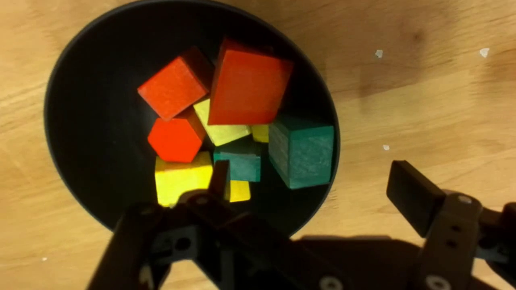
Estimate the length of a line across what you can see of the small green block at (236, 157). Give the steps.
Real span ≈ 3.4 cm
Edges: (213, 157), (260, 159)
Span in the image = √((260 - 213)² + (159 - 157)²) = 47 px
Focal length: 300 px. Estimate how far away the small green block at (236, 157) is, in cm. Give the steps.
Depth = focal length × real span / span in the image = 300 × 3.4 / 47 = 21.7 cm
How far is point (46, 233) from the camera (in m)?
0.297
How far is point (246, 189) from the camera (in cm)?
23.0
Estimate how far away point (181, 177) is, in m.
0.212
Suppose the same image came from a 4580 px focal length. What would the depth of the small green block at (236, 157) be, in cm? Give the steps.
Depth = focal length × real span / span in the image = 4580 × 3.4 / 47 = 331.3 cm
